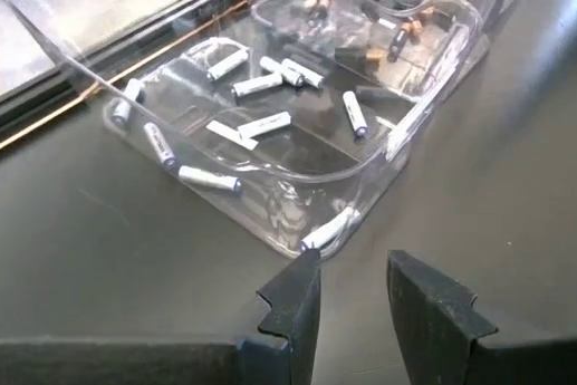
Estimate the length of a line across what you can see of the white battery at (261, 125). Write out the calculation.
Real size ≈ 4.4 cm
Opposite edges: (239, 133), (291, 117)
Size in pixels = sqrt((291 - 239)^2 + (133 - 117)^2) = 54 px
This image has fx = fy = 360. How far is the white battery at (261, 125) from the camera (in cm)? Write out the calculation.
Depth = focal length * real size / size in pixels = 360 * 4.4 / 54 = 29.3 cm
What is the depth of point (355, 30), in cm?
37.6
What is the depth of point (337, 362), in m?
0.207
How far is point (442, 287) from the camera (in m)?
0.079
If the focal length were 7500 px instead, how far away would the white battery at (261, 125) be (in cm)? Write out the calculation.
Depth = focal length * real size / size in pixels = 7500 * 4.4 / 54 = 611.1 cm
